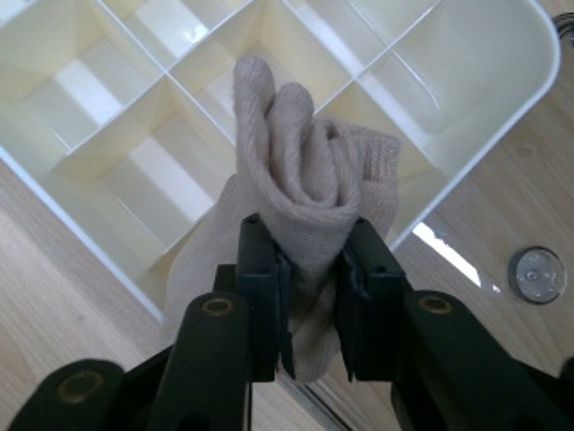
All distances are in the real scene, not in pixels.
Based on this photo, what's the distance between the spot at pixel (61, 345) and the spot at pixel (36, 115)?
4.8 inches

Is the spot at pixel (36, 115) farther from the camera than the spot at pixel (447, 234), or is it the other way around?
the spot at pixel (447, 234)

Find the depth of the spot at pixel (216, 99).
8.5 inches

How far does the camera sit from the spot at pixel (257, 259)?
3.0 inches

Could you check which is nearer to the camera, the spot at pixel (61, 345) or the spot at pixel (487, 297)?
the spot at pixel (61, 345)

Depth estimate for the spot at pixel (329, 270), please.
3.4 inches

